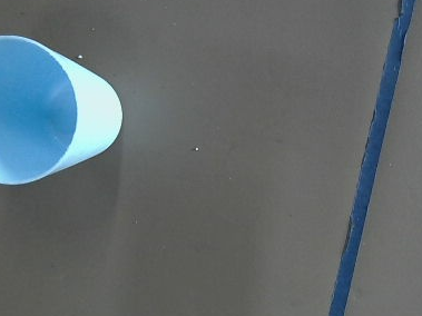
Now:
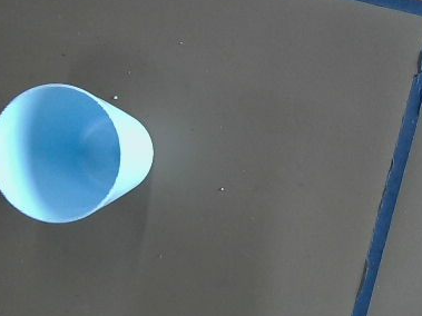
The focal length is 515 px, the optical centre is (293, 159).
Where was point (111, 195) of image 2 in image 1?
[71, 154]
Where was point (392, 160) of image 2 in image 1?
[374, 111]
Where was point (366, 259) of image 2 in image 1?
[351, 216]
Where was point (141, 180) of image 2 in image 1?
[111, 142]
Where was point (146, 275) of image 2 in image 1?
[122, 242]
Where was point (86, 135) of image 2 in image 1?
[51, 97]
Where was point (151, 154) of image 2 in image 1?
[120, 114]
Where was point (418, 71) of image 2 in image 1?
[398, 14]
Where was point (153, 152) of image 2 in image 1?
[121, 113]
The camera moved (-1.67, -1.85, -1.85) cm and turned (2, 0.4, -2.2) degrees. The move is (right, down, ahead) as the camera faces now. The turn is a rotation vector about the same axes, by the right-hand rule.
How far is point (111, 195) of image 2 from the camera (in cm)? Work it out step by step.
In image 1: (71, 154)
Lens distortion: small
With the camera's turn undone = (71, 154) rotated by (-2, -0.4, 2.2) degrees = (67, 163)
Shift in x = 67 − 111 = -44 px
Pixels from centre = 67 − 293 = -226 px
Depth = (focal length × move right − pixels from centre × move ahead) ÷ shift = (515 × (-1.67) − (-226) × (-1.85)) ÷ (-44) = (-860.05 − 418.1) ÷ (-44) = -1278.15 ÷ (-44) = 29.0 cm
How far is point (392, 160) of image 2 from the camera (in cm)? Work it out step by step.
In image 1: (374, 111)
Lens distortion: small
With the camera's turn undone = (374, 111) rotated by (-2, -0.4, 2.2) degrees = (372, 132)
Shift in y = 132 − 160 = -28 px
Pixels from centre = 132 − 159 = -27 px
Depth = (focal length × move down − pixels from centre × move ahead) ÷ shift = (515 × (-1.85) − (-27) × (-1.85)) ÷ (-28) = (-952.75 − 49.95) ÷ (-28) = -1002.7 ÷ (-28) = 35.8 cm
